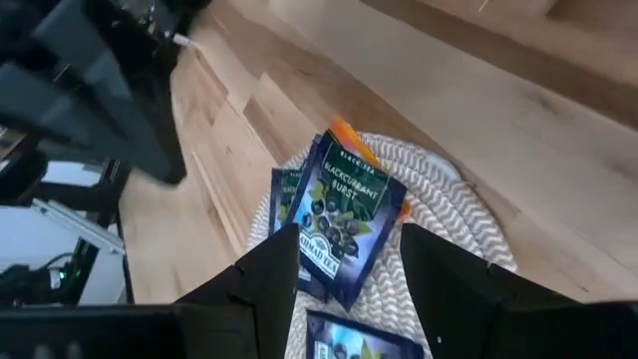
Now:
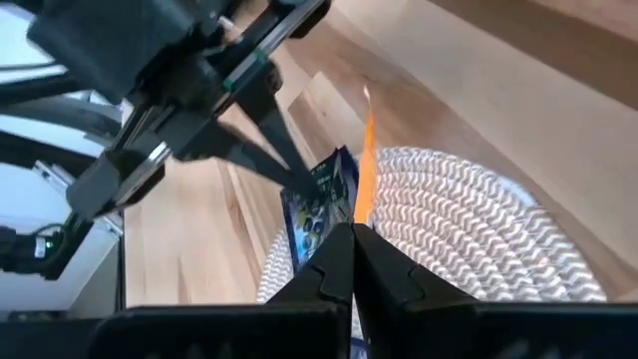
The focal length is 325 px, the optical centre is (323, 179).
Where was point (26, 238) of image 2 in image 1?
[40, 273]
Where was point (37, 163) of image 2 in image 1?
[34, 201]
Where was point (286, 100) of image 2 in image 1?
[240, 103]
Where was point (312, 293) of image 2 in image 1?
on the gripper
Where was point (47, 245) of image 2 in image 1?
[61, 276]
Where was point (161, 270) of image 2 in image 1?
[161, 279]
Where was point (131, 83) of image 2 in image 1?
moved
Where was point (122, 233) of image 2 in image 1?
[124, 252]
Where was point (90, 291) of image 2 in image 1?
hidden
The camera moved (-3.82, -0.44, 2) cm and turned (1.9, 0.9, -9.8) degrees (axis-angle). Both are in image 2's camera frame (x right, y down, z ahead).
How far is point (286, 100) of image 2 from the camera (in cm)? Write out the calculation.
Match in image 1: (240, 103)
Lens distortion: small
Corrected for the turn = (240, 103) rotated by (-1.9, -0.9, 9.8) degrees = (248, 101)
Disparity in x = 248 − 286 = -38 px
Pixels from centre = 248 − 323 = -75 px
Depth = (focal length × move right − pixels from centre × move ahead) ÷ disparity = (325 × (-3.82) − (-75) × 2) ÷ (-38) = (-1241.5 − (-150)) ÷ (-38) = -1091.5 ÷ (-38) = 28.7 cm
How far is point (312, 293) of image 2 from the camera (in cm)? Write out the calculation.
Match in image 1: it moves with the camera, so can't triangulate
Estimated depth ≈ 6.1 cm
